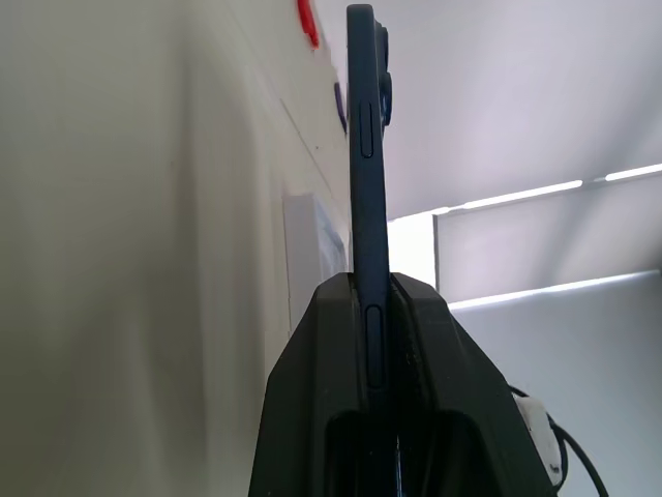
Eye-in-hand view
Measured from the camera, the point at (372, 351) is 8 cm away.
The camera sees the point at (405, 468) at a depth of 7 cm.
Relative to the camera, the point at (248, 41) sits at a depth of 28 cm.
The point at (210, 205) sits 18 cm from the camera.
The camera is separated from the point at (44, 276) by 9 cm.
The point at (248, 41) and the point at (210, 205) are 17 cm apart.
